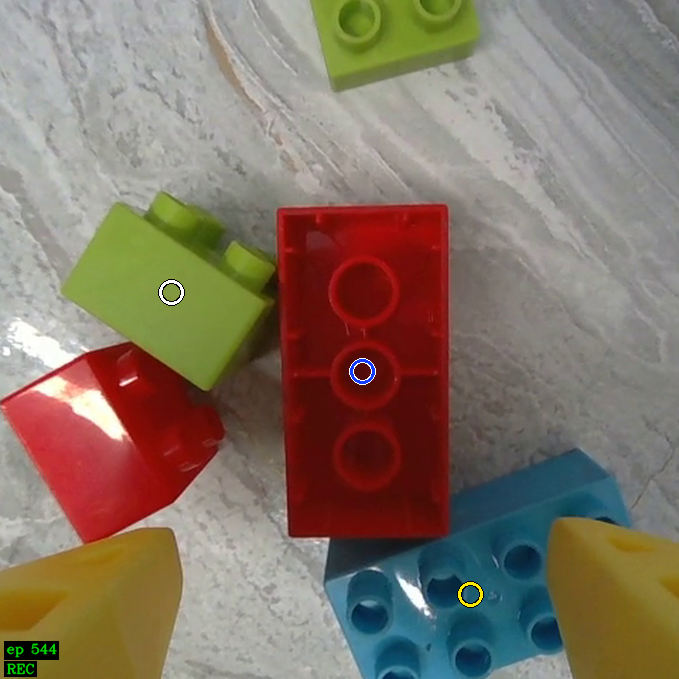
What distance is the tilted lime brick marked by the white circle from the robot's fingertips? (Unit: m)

0.055

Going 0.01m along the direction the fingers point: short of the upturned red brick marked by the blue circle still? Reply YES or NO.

YES

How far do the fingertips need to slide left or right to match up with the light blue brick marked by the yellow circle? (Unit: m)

0.022 to the right

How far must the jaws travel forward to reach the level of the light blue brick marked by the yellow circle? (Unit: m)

0.011

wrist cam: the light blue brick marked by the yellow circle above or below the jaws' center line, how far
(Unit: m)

0.024 down

